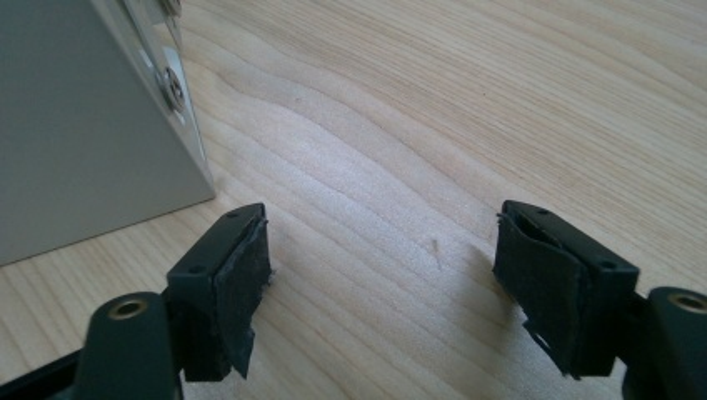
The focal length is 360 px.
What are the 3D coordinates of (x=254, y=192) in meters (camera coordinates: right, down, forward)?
(-0.033, -0.002, 0.120)

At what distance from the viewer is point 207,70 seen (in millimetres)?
149

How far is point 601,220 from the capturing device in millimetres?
115

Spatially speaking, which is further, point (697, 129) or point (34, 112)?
point (697, 129)

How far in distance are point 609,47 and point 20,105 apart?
0.669ft

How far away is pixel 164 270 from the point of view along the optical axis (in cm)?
10.6

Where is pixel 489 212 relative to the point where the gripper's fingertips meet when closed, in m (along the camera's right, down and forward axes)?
(0.035, -0.002, 0.004)

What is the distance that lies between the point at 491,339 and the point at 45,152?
111 mm

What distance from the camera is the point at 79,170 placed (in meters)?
0.08

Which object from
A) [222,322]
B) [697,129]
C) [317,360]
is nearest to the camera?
[222,322]

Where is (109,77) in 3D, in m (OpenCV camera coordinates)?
(-0.043, -0.022, 0.063)

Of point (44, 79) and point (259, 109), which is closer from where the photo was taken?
point (44, 79)

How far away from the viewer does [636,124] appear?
0.445 ft

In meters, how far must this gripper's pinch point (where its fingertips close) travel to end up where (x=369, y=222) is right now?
0.004

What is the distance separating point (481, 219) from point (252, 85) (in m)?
0.10

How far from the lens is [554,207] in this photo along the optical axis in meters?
0.12

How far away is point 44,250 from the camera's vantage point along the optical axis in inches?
4.23

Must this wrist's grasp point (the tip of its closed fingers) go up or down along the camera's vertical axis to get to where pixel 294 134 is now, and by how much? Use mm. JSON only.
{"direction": "up", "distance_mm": 30}

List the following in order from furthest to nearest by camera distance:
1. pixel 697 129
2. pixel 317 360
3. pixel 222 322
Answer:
pixel 697 129 > pixel 317 360 > pixel 222 322

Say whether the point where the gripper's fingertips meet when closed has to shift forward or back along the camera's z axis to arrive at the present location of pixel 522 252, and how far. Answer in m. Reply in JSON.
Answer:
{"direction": "back", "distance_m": 0.035}

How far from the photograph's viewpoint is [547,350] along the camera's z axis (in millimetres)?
73

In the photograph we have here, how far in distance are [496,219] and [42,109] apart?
4.67 inches

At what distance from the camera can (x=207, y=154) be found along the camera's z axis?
5.02 inches

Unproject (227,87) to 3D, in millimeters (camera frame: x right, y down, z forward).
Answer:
(-50, -45, 144)

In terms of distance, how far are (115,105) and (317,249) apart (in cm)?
6.3

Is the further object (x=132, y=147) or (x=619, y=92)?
(x=619, y=92)

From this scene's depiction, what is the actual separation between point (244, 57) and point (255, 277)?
0.359ft
